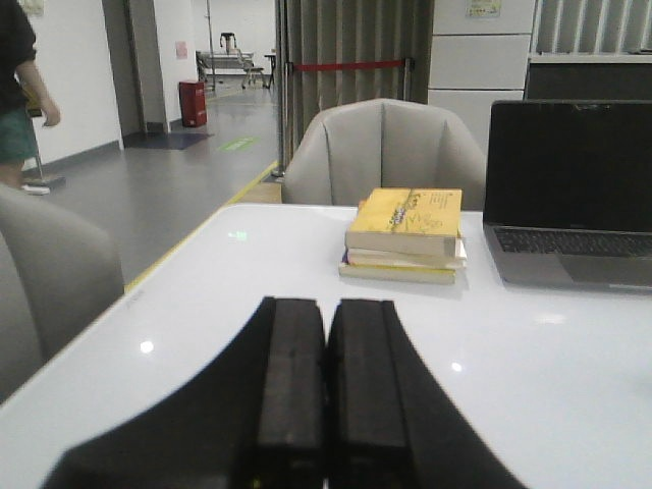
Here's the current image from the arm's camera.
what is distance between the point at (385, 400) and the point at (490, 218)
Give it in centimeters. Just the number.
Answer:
80.3
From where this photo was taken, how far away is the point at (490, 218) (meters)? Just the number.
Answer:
0.837
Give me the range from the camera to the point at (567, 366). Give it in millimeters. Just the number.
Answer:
494
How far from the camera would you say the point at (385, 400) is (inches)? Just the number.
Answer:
3.1
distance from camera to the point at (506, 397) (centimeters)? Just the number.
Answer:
45.0
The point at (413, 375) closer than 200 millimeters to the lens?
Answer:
Yes
